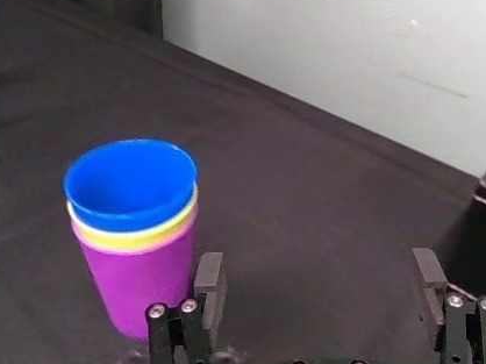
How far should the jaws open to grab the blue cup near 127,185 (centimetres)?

I'd put it at 6.2 centimetres.

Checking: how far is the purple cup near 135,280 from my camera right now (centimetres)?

It's about 22.6 centimetres away.

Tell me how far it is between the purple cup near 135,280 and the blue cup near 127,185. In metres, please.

That's roughly 0.056 metres.

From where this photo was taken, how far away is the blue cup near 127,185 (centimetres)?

It's 25.8 centimetres away.

